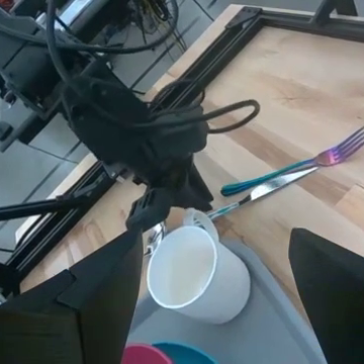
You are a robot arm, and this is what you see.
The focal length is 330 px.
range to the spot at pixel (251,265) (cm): 37.6
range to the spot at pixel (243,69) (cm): 61.2
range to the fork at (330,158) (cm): 40.2
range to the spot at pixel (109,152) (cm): 27.9
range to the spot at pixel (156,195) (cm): 33.9
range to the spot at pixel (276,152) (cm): 46.0
